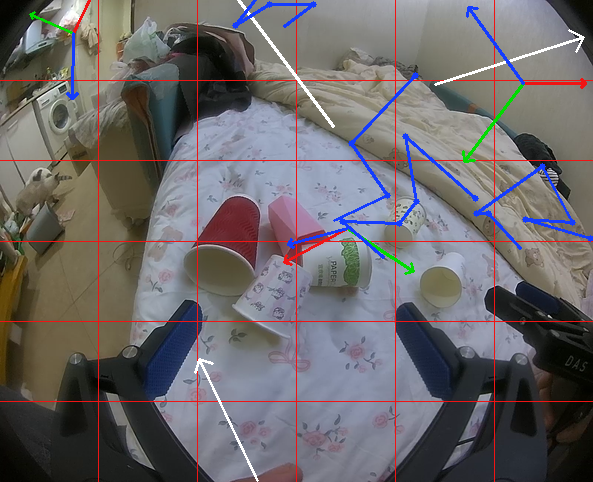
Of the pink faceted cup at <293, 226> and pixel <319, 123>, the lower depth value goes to the pink faceted cup at <293, 226>.
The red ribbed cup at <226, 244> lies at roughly 23 cm from the camera.
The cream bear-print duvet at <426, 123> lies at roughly 72 cm from the camera.
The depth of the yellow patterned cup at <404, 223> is 34 cm.
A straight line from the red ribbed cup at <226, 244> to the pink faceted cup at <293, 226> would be 9 cm long.
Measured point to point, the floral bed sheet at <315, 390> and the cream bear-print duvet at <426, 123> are 94 cm apart.
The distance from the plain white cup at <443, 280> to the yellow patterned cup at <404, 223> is 11 cm.
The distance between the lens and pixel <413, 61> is 119 cm.
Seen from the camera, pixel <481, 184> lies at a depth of 49 cm.
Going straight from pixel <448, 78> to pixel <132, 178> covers 189 cm.
